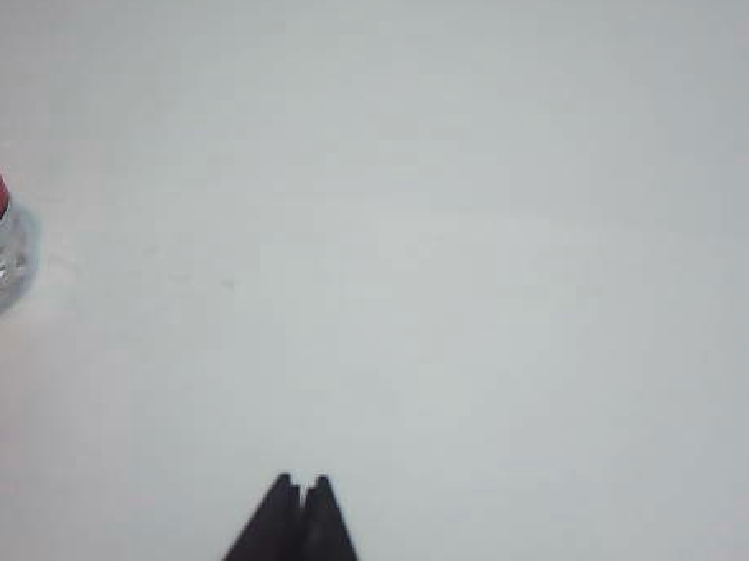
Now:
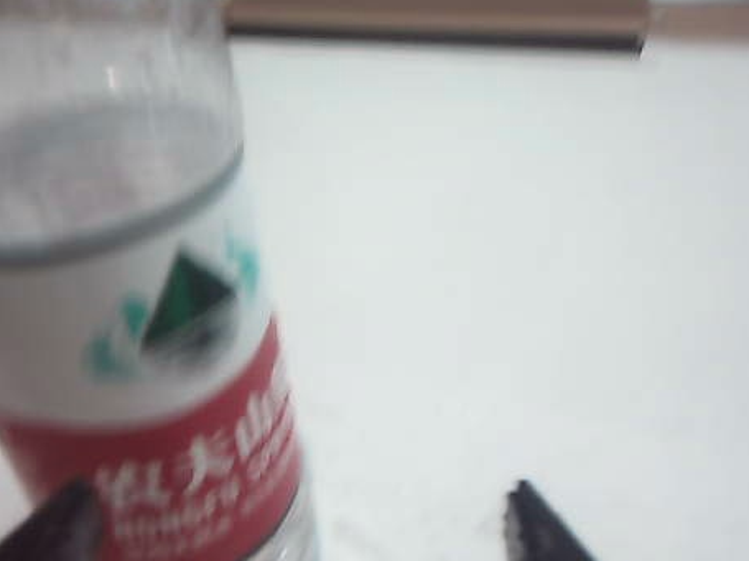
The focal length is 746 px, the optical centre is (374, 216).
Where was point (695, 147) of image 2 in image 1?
[386, 21]
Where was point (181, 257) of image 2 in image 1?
out of view
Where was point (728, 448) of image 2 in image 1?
[322, 199]
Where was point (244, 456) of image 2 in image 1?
out of view
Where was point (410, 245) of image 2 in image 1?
[146, 96]
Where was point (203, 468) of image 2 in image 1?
out of view
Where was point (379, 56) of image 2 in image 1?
out of view
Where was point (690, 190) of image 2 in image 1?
[368, 50]
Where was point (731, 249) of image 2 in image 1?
[378, 88]
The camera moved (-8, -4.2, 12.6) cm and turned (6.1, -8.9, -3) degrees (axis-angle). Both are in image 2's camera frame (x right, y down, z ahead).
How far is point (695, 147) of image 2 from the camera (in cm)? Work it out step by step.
Match in image 1: (386, 21)
Lens distortion: small
Without the rotation = (386, 21) rotated by (-6.1, 8.9, 3) degrees = (510, 106)
Shift in x = 510 - 695 = -185 px
Pixels from centre = 510 - 374 = 136 px
Depth = (focal length × move right - pixels from centre × move ahead) / shift = (746 × (-8) - 136 × 12.6) / (-185) = (-5968 - 1713.6) / (-185) = -7681.6 / (-185) = 41.5 cm
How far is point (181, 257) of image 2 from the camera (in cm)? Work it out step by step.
Match in image 1: out of view, so can't triangulate
Estimated depth ≈ 12.7 cm
